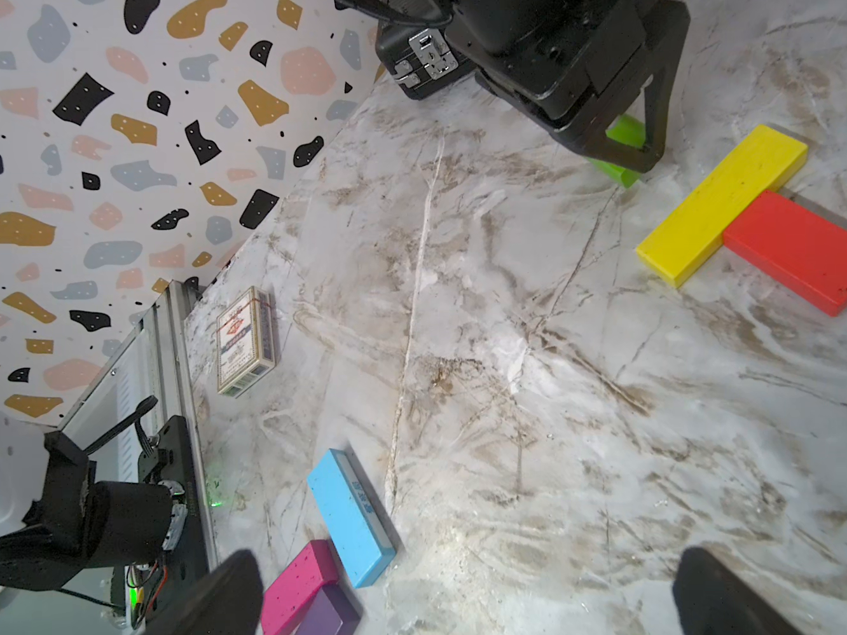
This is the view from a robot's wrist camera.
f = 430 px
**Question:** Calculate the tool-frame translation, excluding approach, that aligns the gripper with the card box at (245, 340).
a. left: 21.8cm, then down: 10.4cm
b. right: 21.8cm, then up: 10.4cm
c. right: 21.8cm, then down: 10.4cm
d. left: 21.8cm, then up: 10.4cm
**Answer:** a.

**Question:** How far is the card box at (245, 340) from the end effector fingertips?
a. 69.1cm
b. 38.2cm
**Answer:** b.

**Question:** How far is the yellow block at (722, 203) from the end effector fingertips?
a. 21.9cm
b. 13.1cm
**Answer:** a.

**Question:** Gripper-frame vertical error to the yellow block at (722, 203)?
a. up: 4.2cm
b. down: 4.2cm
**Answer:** a.

